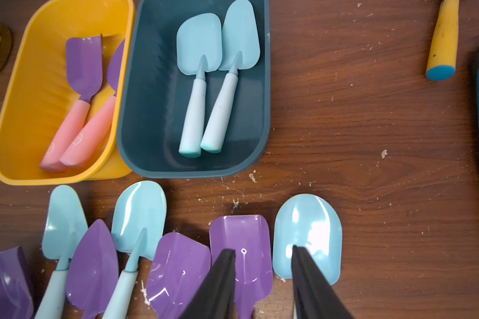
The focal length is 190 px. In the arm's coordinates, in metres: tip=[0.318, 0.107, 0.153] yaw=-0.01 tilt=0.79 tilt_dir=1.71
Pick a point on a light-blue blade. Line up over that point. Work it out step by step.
Light-blue blade: pixel (313, 221)
Where the gripper would land: (276, 238)
Offset right in the picture: about 0.042 m
Offset up in the picture: about 0.016 m
Picture right, in the arm's axes = (cos(yaw), sin(yaw)) = (cos(-0.01), sin(-0.01)) = (1.000, -0.010)
Picture up, in the arm's axes = (-sin(yaw), cos(yaw)) = (0.010, 1.000)
Move = offset right * picture right + offset up * picture up = 0.042 * (1.000, -0.010) + 0.016 * (0.010, 1.000) = (0.042, 0.016) m
New position = tip + move = (0.318, 0.107) + (0.042, 0.016) = (0.360, 0.123) m
Distance to move = sqrt(0.042^2 + 0.016^2) = 0.045 m
Lined up already (within 0.02 m)? 0.045 >= 0.02, so no
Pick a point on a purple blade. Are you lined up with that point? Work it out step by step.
Purple blade: pixel (253, 236)
Where the gripper would land: (276, 238)
Offset right in the picture: about -0.025 m
Offset up in the picture: about 0.001 m
Picture right, in the arm's axes = (cos(yaw), sin(yaw)) = (cos(-0.01), sin(-0.01)) = (1.000, -0.010)
Picture up, in the arm's axes = (-sin(yaw), cos(yaw)) = (0.010, 1.000)
Move = offset right * picture right + offset up * picture up = -0.025 * (1.000, -0.010) + 0.001 * (0.010, 1.000) = (-0.025, 0.001) m
New position = tip + move = (0.318, 0.107) + (-0.025, 0.001) = (0.293, 0.108) m
Distance to move = sqrt((-0.025)^2 + 0.001^2) = 0.025 m
Lined up (within 0.02 m)? 0.025 >= 0.02, so no
